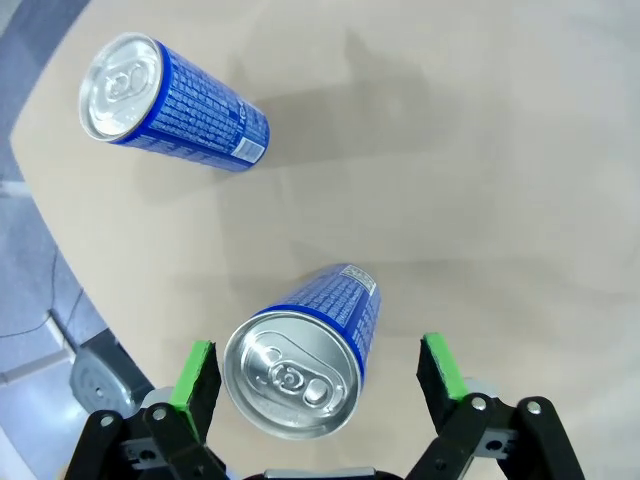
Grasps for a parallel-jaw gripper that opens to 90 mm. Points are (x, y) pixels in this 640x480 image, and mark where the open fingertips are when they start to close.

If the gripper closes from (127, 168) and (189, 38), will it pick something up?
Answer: Yes

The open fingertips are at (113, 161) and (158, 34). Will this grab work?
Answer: Yes

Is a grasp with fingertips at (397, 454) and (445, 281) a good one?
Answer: No

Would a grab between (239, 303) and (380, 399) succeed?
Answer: Yes

